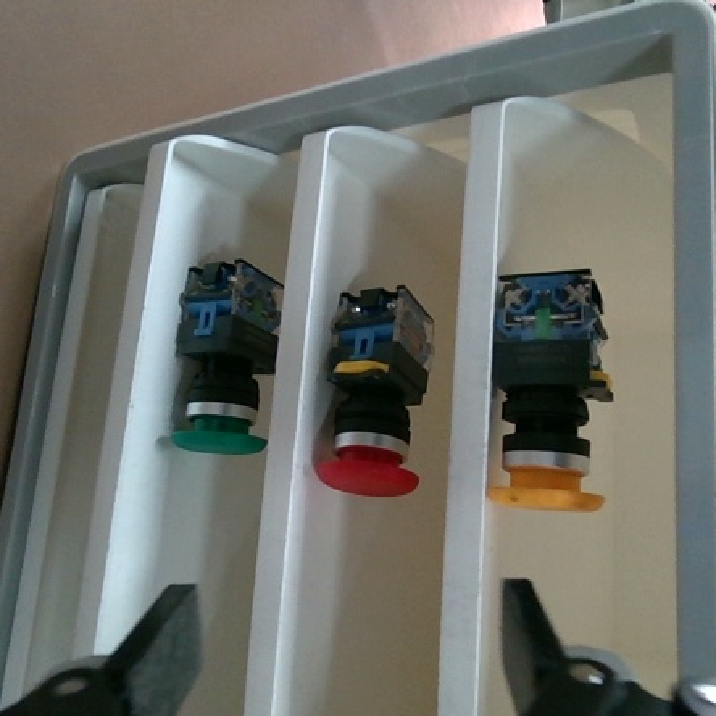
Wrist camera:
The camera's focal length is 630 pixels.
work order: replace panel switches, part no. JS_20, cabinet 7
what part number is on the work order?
the part number is JS_20.
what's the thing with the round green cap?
a push button switch
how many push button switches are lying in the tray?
there are three push button switches.
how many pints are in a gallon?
8 pints
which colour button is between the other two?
the red one
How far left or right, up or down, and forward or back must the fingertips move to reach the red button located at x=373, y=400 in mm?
right 3, up 44, forward 74
